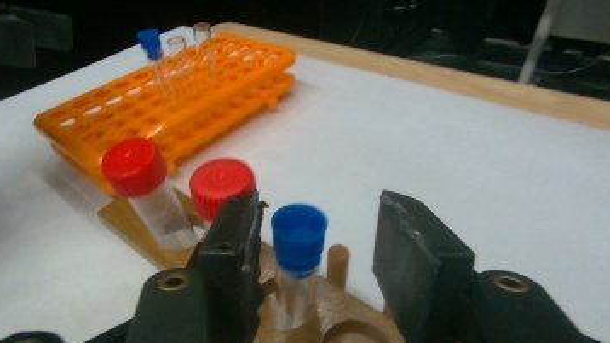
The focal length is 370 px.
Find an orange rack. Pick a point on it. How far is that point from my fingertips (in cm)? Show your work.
Where the fingertips would meet: pixel (311, 231), depth ≈ 11.2 cm
Orange rack: pixel (125, 110), depth ≈ 33.7 cm
Ahead = object depth - fingertip depth = 33.7 - 11.2 = 22.5 cm
Right of the fingertips ≈ -15.2 cm
Down from the fingertips ≈ -9.4 cm
Distance = √(ahead² + right² + down²) = √(22.5² + (-15.2)² + (-9.4)²) = 28.7 cm
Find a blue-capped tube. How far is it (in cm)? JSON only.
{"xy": [299, 222], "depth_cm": 9.3}
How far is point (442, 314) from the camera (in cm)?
7.4
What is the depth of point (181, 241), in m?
0.155
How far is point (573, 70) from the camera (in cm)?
159.5
